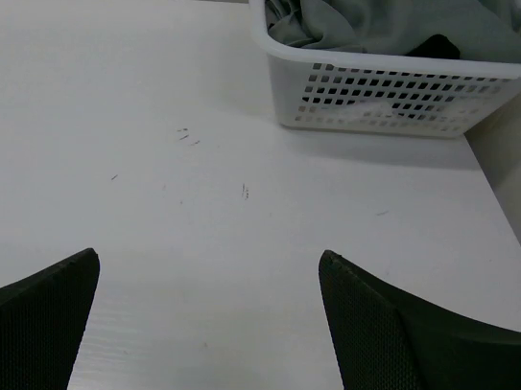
Question: Splitting the image down the middle and listing items per half, on which half's list, left or right, does the grey fabric @ (385, 18) appear?
Options: right | left
Answer: right

Question: In a left-to-right scan of the image, is the grey fabric @ (385, 18) met before or after the midpoint?
Options: before | after
Answer: after

